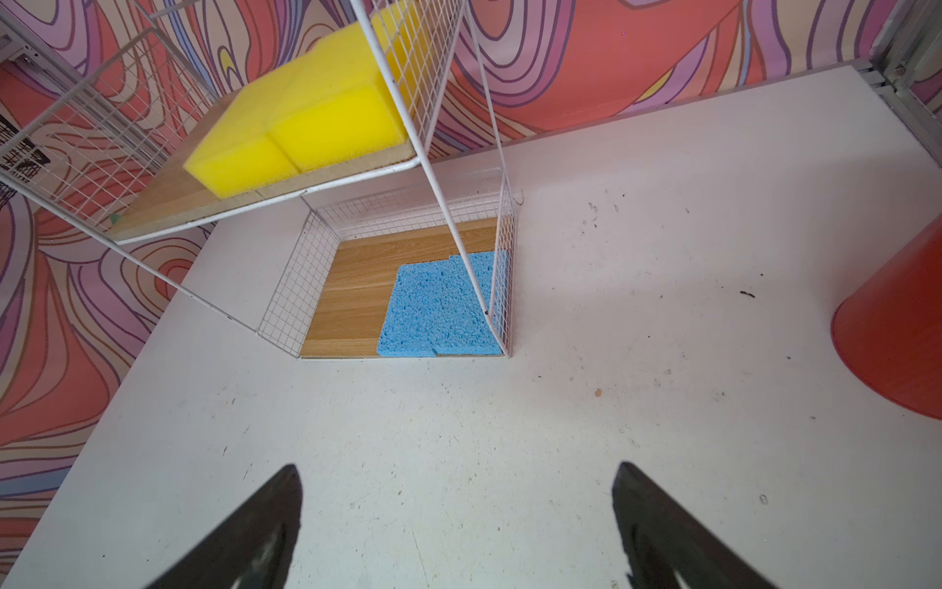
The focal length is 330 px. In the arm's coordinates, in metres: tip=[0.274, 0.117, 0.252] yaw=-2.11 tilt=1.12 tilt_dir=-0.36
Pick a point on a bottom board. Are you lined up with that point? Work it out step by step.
Bottom board: pixel (348, 320)
Spot straight below the gripper: (546, 521)
Gap right in the picture: about -0.230 m
Gap up in the picture: about 0.224 m
Picture right, in the arm's axes = (cos(yaw), sin(yaw)) = (cos(-2.11), sin(-2.11)) = (-0.513, -0.858)
Picture up, in the arm's axes = (-sin(yaw), cos(yaw)) = (0.858, -0.513)
Move = gap right * picture right + gap up * picture up = -0.230 * (-0.513, -0.858) + 0.224 * (0.858, -0.513) = (0.310, 0.082) m
New position = tip + move = (0.274, 0.117) + (0.310, 0.082) = (0.584, 0.199) m
Distance to move = sqrt(0.310^2 + 0.082^2) = 0.321 m
Lined up (within 0.02 m)? 0.321 >= 0.02, so no
